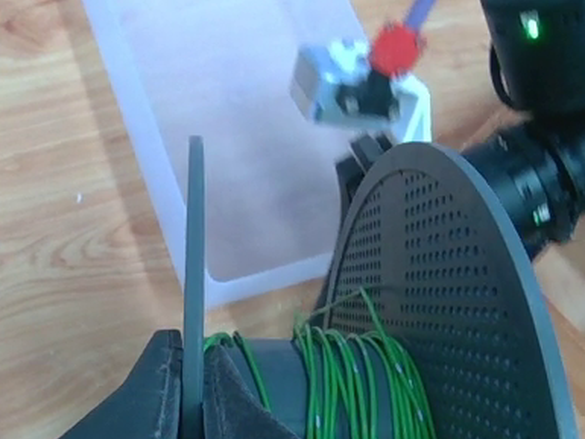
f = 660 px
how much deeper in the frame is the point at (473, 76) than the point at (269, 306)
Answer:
151 mm
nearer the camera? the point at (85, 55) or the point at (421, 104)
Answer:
the point at (421, 104)
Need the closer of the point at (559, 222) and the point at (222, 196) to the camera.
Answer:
the point at (559, 222)
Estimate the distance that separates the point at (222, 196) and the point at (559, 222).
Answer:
212 mm
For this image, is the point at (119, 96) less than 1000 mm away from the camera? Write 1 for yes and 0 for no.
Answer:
1
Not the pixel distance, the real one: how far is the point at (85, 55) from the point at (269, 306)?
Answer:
221 mm
